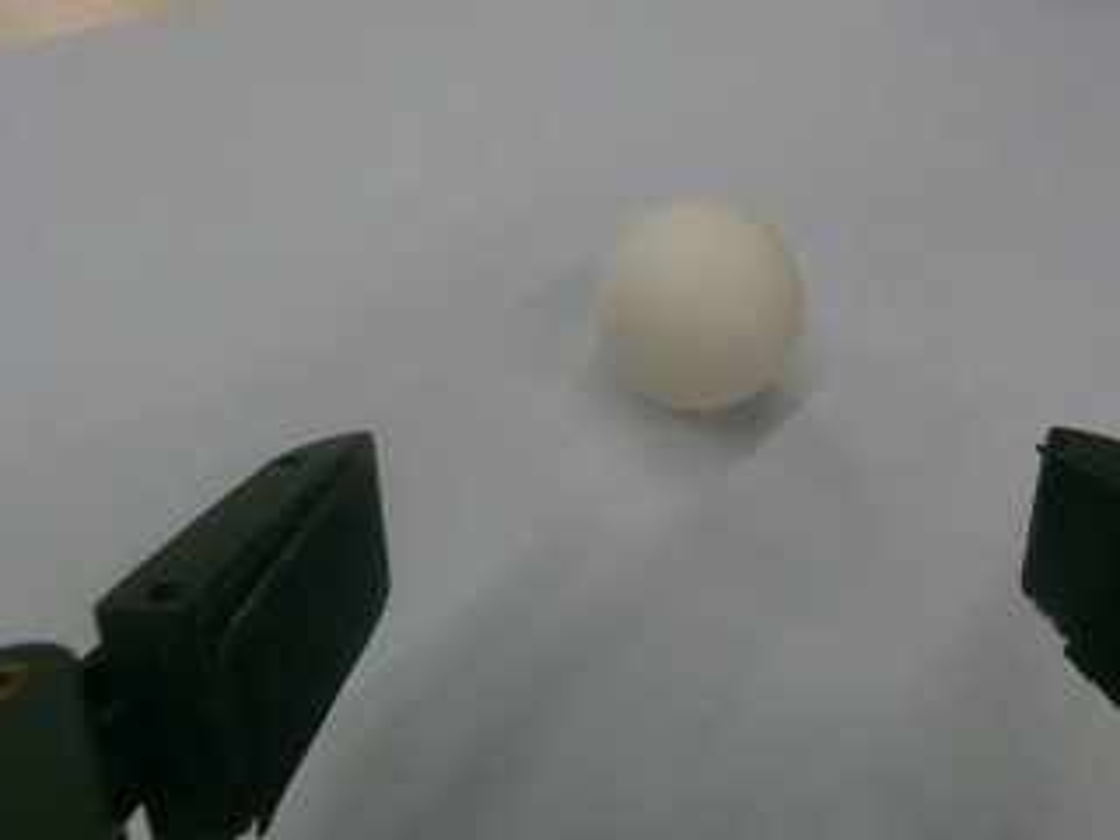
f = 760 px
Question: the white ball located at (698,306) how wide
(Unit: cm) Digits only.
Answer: 3.7

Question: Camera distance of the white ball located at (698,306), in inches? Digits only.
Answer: 5.2

